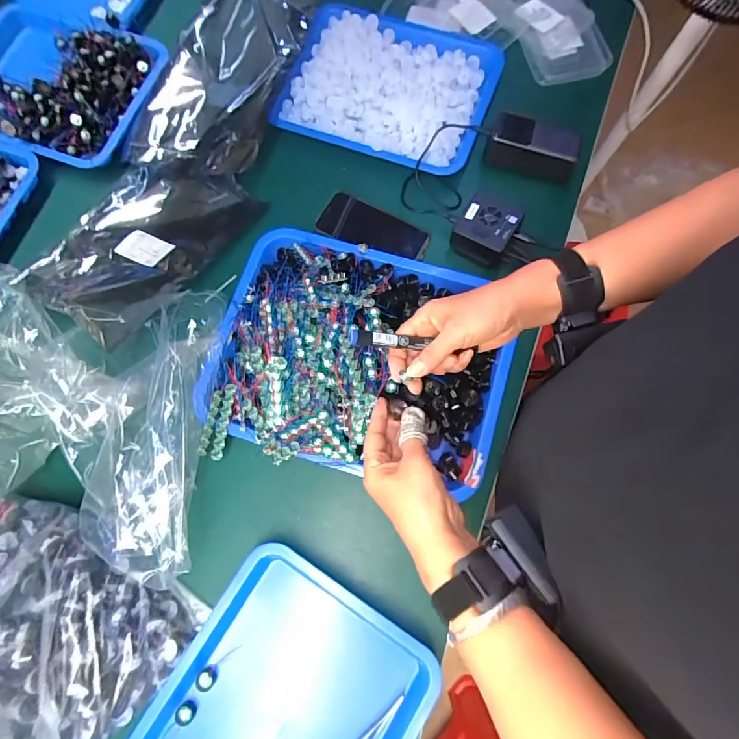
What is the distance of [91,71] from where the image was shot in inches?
25.01

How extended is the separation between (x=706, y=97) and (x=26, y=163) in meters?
1.88

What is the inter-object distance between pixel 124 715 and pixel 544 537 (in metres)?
0.48

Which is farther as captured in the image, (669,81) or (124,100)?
(669,81)

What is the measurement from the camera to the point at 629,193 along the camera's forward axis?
1339 millimetres

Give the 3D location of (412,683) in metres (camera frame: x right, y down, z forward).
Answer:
(0.049, 0.364, 0.477)

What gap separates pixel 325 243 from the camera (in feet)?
1.92

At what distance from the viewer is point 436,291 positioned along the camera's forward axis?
57.9 centimetres

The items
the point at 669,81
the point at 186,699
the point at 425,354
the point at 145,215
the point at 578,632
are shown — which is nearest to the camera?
the point at 578,632

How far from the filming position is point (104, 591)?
46.1 cm

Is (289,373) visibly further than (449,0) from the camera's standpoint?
No

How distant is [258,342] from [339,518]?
246 millimetres

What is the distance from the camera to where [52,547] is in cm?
44.6

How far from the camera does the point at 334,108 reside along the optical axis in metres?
0.63

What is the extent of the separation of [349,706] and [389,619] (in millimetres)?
112

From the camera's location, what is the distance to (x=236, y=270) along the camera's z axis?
60.9 cm

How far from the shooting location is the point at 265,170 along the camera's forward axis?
2.034 ft

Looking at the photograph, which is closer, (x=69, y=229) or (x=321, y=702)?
(x=321, y=702)

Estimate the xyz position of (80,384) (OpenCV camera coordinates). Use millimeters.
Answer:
(-354, 18, 504)

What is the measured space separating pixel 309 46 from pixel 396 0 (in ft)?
0.63

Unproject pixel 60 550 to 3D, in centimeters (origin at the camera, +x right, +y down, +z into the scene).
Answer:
(-33.7, 19.7, 44.8)

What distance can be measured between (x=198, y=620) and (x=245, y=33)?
86.1cm

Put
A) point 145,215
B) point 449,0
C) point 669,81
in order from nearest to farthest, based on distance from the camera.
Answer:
point 145,215
point 449,0
point 669,81
